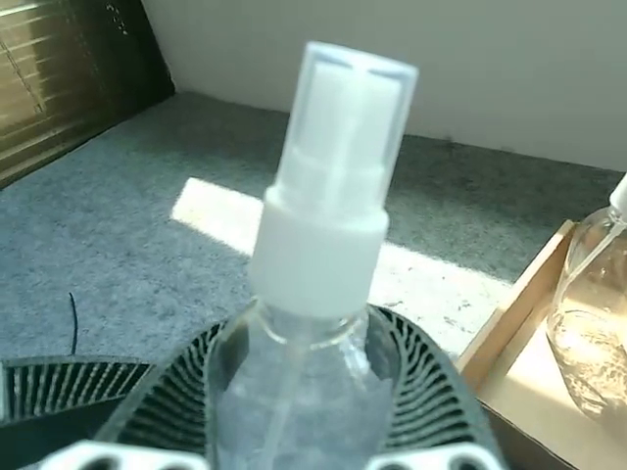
> Could you estimate how far the surface at [49, 104] is from the camera? A rough figure will do.
23 inches
> Could you estimate how far the surface at [412, 20] is from the camera? A rough figure will do.
16 inches
> Could you estimate how far the surface at [536, 273] is from the camera? A rough figure will do.
11 inches
> Could you estimate how far the surface at [287, 376] is from the camera? A rough figure will do.
4 inches
> Could you estimate how far the surface at [437, 282] is from the camera? A rough figure will do.
13 inches
> Could you estimate how far the surface at [392, 33] is from the camera? A rough figure will do.
17 inches
> Could you estimate how far the surface at [75, 158] is from the camera? A rough figure will do.
23 inches
